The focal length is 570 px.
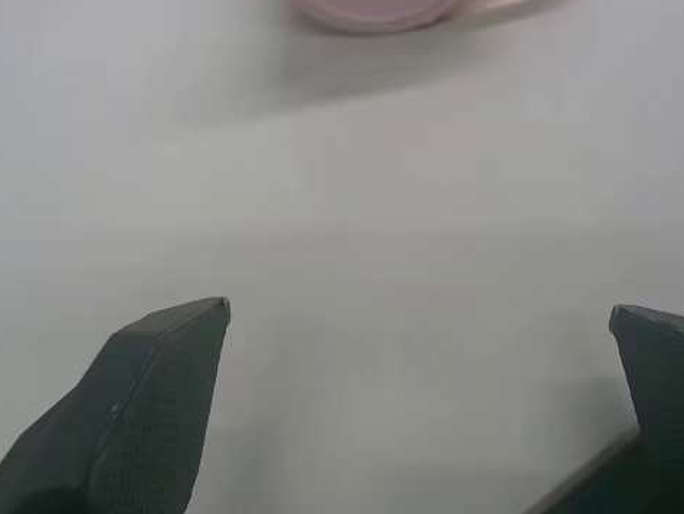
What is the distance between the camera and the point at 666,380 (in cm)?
7.8

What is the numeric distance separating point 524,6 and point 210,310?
0.15 meters

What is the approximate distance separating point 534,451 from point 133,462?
70 mm

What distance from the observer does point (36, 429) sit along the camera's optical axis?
2.44 inches

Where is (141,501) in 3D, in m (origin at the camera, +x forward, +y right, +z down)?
(0.065, -0.023, 0.028)

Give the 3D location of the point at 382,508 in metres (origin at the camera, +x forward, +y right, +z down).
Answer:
(0.099, 0.007, 0.045)

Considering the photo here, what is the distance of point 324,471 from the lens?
0.10m

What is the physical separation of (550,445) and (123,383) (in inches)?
2.92

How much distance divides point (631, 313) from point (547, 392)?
0.02 metres

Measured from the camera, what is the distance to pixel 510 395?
0.11 m

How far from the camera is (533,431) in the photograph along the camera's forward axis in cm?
10.1

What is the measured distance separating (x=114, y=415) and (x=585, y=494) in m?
0.08

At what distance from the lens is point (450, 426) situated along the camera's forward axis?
10.5 cm

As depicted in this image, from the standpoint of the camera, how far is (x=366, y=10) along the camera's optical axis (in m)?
0.18

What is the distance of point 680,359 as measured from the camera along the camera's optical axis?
7.5 centimetres

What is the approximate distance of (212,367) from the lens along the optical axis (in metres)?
0.10

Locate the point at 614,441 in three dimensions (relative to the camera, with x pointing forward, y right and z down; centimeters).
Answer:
(9.7, 4.9, 3.3)

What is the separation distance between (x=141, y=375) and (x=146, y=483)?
13 millimetres
